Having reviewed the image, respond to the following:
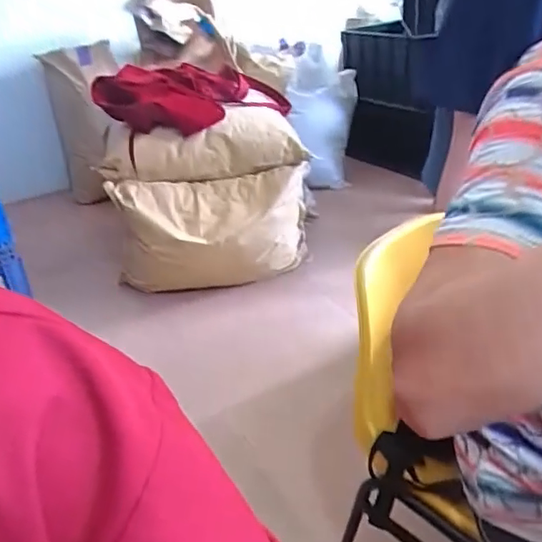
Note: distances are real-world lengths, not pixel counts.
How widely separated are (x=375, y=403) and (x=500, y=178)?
47.3 centimetres

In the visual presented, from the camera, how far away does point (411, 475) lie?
0.765 m

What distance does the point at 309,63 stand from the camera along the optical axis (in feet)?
7.923

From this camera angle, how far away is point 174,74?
64.59 inches

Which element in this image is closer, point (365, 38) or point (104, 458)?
point (104, 458)

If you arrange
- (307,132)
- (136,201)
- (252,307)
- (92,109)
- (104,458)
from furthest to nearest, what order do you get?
(307,132) → (92,109) → (252,307) → (136,201) → (104,458)

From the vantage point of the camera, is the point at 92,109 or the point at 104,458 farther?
the point at 92,109

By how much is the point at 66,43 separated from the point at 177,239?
41.12 inches

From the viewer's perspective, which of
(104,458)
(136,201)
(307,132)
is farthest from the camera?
(307,132)

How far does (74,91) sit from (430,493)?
1989mm

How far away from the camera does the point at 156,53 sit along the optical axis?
2.173 metres

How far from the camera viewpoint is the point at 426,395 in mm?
366

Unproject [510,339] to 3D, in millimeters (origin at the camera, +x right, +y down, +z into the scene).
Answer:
(152, 43, 343)

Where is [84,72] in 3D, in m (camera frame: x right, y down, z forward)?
(-0.723, -0.767, 2.099)

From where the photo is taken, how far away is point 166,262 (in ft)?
5.313

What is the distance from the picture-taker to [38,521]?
178 millimetres

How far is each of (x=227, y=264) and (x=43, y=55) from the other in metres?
1.235

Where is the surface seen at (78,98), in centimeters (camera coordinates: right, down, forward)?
(-76.3, -68.3, 214.8)

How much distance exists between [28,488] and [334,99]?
2417 mm

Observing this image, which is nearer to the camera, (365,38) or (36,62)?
(36,62)

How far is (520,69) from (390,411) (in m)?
0.512

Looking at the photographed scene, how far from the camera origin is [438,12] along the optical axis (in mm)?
1752

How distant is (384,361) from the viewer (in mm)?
802
